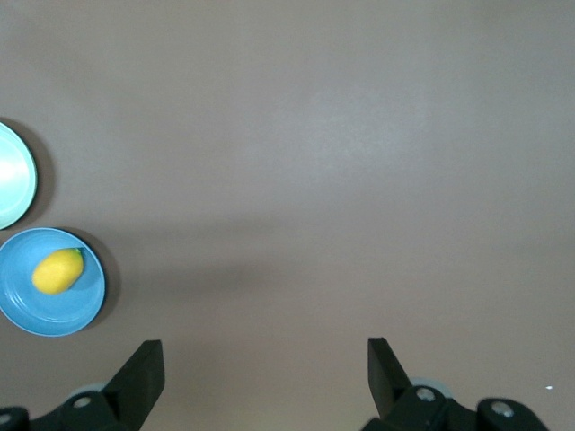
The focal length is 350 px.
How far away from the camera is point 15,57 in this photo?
579 mm

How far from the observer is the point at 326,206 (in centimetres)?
61.4

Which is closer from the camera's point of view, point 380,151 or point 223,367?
point 380,151

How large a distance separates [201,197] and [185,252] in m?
0.11

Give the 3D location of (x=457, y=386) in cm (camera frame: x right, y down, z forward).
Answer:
(32.2, 32.6, 66.1)

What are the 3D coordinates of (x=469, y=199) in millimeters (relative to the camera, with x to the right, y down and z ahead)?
(318, -30, 612)

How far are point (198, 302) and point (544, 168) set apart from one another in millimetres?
661

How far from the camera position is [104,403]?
0.10 metres

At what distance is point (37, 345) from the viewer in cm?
65.3

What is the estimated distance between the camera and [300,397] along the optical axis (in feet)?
2.18

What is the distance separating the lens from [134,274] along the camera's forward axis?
633 mm

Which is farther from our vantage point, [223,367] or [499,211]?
[223,367]

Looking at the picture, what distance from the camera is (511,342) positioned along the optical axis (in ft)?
2.13

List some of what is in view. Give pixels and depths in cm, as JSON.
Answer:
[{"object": "blue plate", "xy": [76, 310], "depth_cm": 63.4}, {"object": "lemon", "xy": [57, 269], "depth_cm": 57.2}]

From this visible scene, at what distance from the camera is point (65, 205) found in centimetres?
61.5

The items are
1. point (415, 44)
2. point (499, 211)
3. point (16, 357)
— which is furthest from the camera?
point (16, 357)

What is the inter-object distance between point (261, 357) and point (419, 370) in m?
0.30

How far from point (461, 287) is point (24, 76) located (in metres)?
0.85
